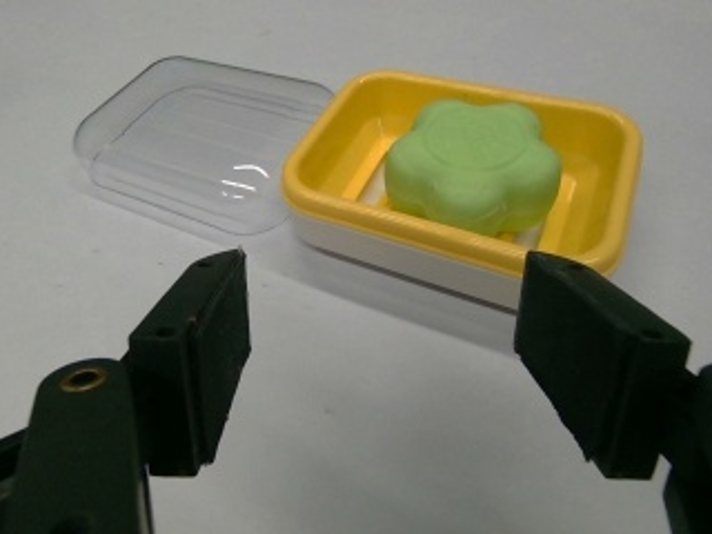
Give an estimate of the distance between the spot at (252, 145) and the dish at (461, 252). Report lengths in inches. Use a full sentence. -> The segment joining the spot at (252, 145) and the dish at (461, 252) has a length of 5.8 inches.
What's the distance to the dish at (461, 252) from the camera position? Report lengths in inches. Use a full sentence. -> The depth at the dish at (461, 252) is 6.6 inches.
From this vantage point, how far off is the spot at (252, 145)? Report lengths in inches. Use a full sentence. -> From the lens, the spot at (252, 145) is about 10.4 inches away.
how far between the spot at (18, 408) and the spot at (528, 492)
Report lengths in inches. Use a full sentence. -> Going straight from the spot at (18, 408) to the spot at (528, 492) covers 7.4 inches.
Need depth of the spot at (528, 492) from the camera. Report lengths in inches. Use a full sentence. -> Looking through the camera, the spot at (528, 492) is about 5.9 inches away.
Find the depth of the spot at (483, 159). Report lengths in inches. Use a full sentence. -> Judging by eye, the spot at (483, 159) is 6.8 inches from the camera.
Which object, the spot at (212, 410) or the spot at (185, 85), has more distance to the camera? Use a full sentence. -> From the camera's viewpoint, the farther of the spot at (212, 410) and the spot at (185, 85) is the spot at (185, 85).
